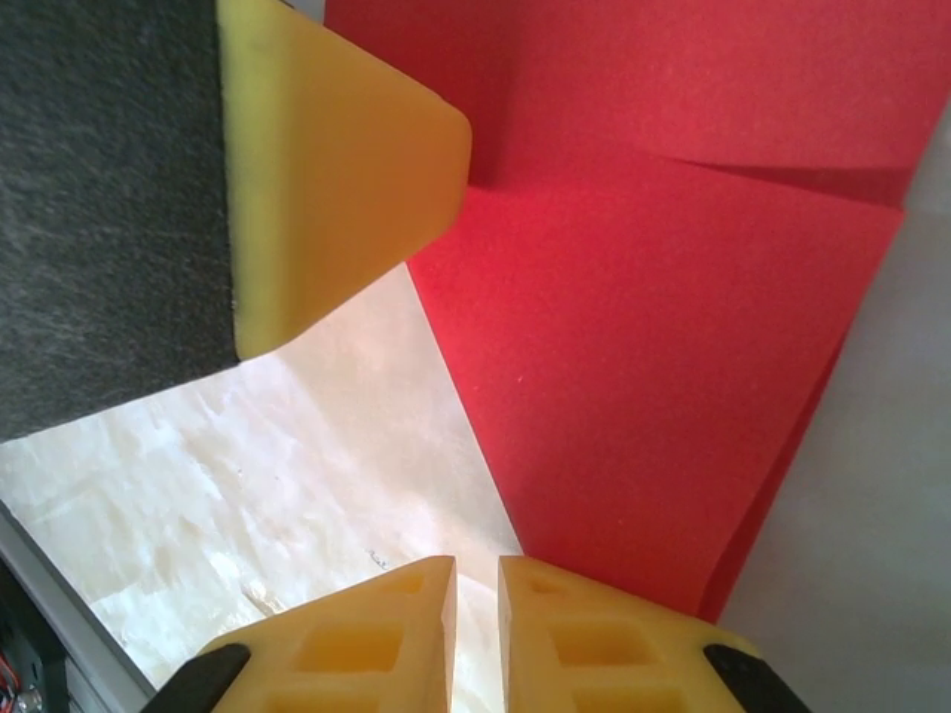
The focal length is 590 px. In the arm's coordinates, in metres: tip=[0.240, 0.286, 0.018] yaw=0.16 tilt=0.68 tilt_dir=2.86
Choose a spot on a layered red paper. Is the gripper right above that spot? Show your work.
Layered red paper: pixel (642, 312)
Going straight down, the gripper lands at: (514, 557)
Error right in the picture ≈ 0.021 m
Error up in the picture ≈ 0.044 m
Picture right, in the arm's axes = (cos(yaw), sin(yaw)) = (cos(0.16), sin(0.16)) = (0.987, 0.159)
Picture up, in the arm's axes = (-sin(yaw), cos(yaw)) = (-0.159, 0.987)
Move = error right × picture right + error up × picture up = 0.021 × (0.987, 0.159) + 0.044 × (-0.159, 0.987) = (0.014, 0.047) m
Goal = tip + move = (0.240, 0.286) + (0.014, 0.047) = (0.254, 0.333) m
Distance to move = √(0.014² + 0.047²) = 0.049 m
Lined up (within 0.02 m)? 0.049 ≥ 0.02, so no
